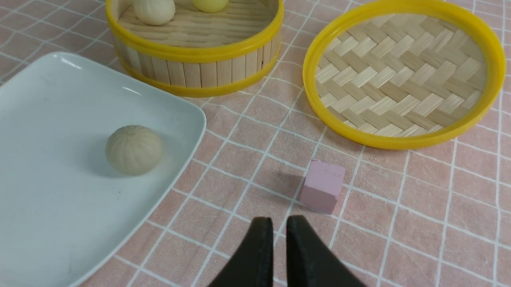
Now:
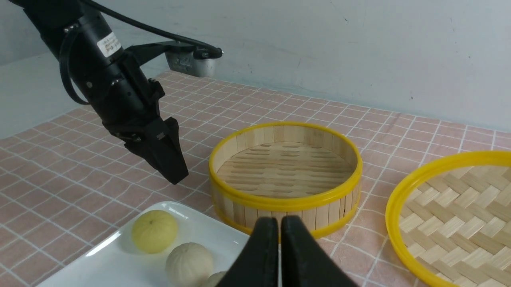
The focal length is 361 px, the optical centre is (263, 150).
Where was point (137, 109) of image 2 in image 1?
moved
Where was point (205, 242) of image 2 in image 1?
[111, 97]
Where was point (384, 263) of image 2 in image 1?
[297, 113]
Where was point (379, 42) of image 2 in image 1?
out of view
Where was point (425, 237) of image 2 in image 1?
[338, 88]
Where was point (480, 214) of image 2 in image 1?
[392, 64]
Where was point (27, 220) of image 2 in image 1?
out of view
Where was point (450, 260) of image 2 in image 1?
[358, 108]
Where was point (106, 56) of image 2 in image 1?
moved
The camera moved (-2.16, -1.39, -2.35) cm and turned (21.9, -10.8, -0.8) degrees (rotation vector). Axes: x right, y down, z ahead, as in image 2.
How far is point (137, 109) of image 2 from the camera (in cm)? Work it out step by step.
In image 1: it moved, so can't triangulate
Depth by eye ≈ 35.8 cm
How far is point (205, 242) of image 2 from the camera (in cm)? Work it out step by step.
In image 1: (111, 97)
Lens distortion: small
With the camera's turn undone = (111, 97) rotated by (-21.9, 10.8, 0.8) degrees = (185, 235)
Disparity in x = 185 - 205 = -20 px
Pixels from centre = 185 - 263 = -78 px
Depth = (focal length * move right - pixels from centre * move ahead) / disparity = (361 * (-2.16) - (-78) * (-2.35)) / (-20) = (-779.76 - 183.3) / (-20) = -963.06 / (-20) = 48.2 cm
